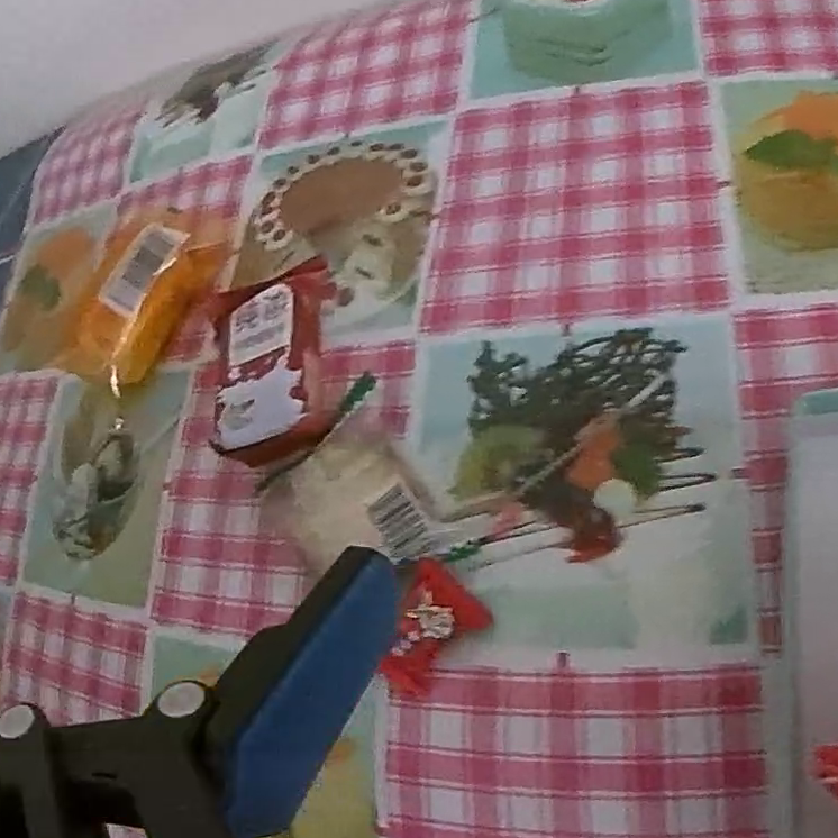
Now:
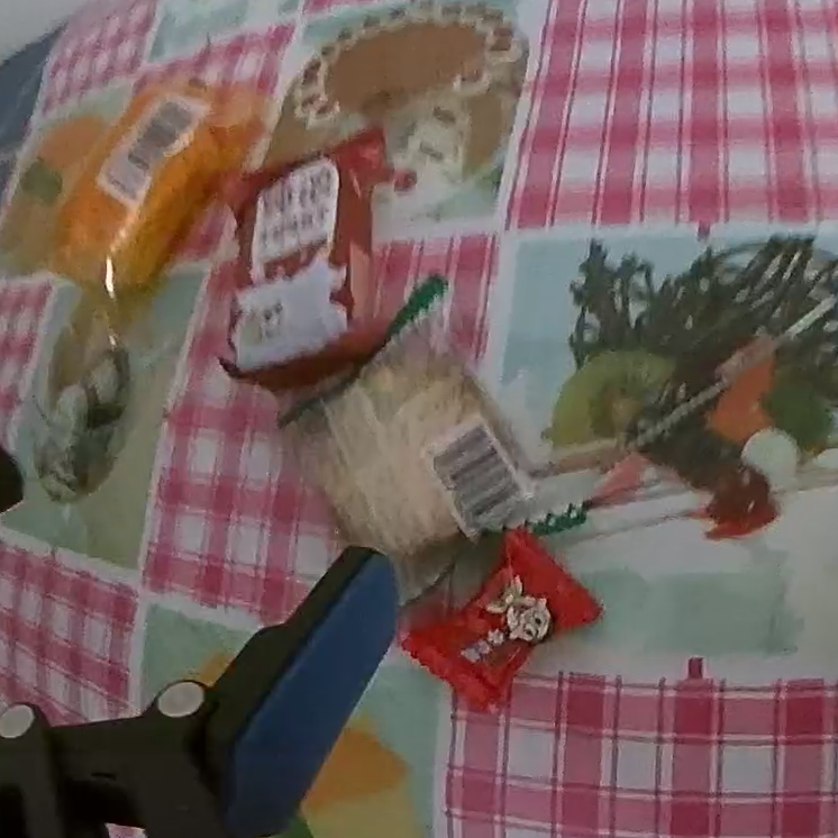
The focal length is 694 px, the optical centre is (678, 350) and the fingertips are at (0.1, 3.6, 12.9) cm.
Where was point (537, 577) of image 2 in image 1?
[443, 593]
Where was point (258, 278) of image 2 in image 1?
[235, 377]
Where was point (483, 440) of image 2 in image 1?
[401, 495]
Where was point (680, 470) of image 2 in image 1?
[548, 512]
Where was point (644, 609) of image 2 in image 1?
[524, 616]
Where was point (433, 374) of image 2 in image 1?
[365, 448]
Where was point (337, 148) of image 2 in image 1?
[290, 272]
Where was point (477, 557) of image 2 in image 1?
[400, 579]
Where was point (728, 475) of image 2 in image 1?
[583, 515]
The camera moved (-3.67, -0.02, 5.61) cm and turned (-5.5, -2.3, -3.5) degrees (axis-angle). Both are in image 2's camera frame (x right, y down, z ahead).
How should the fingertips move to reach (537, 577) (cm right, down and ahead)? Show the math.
Match in image 1: (443, 593)
Lens distortion: too large to triangulate
Depth by eye ≈ 15.0 cm
Right of the camera ≈ -3.2 cm
Down from the camera ≈ 5.2 cm
Offset = (right, down, depth) − fingertips = (-3.2, 5.2, 15.0) − (0.1, 3.6, 12.9) = (-3.3, 1.6, 2.1) cm
Between the fingers? no
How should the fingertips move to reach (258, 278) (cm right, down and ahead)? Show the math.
Match in image 1: (235, 377)
Lens distortion: too large to triangulate
Depth by eye ≈ 17.7 cm
Right of the camera ≈ -12.4 cm
Down from the camera ≈ -2.1 cm
Offset = (right, down, depth) − fingertips = (-12.4, -2.1, 17.7) − (0.1, 3.6, 12.9) = (-12.5, -5.7, 4.8) cm
Between the fingers? no
